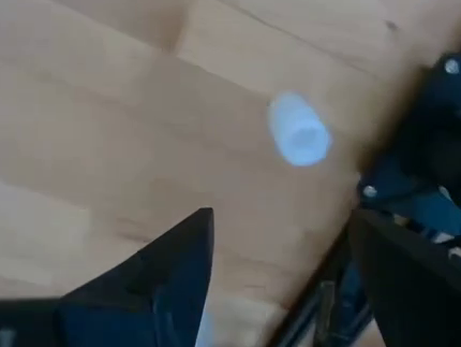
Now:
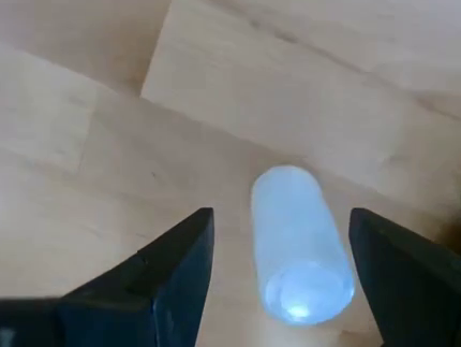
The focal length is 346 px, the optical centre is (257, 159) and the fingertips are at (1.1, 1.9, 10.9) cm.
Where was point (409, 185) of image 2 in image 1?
[340, 116]
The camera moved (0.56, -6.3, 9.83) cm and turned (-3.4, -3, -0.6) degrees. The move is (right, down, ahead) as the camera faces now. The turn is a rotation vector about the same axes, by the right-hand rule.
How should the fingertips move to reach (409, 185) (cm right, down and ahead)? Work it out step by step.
In image 1: (340, 116)
Lens distortion: small
Corrected for the turn = (340, 116) rotated by (3.4, 3, 0.6) degrees = (361, 95)
Parallax in y = 95 - 185 = -90 px
Pixels from centre = 95 - 159 = -64 px
Depth = (focal length * move down - pixels from centre * move ahead) / parallax = (346 * (-6.3) - (-64) * 9.83) / (-90) = (-2179.8 - (-629.12)) / (-90) = -1550.68 / (-90) = 17.2 cm
Right of the camera = (x - centre x) * depth / focal length = (409 - 257) * 17.2 / 346 = 7.6 cm
Down from the camera = (y - centre y) * depth / focal length = (185 - 159) * 17.2 / 346 = 1.3 cm
Offset = (right, down, depth) - fingertips = (7.6, 1.3, 17.2) - (1.1, 1.9, 10.9) = (6.5, -0.6, 6.3) cm
Is that point where the fingertips would close? no
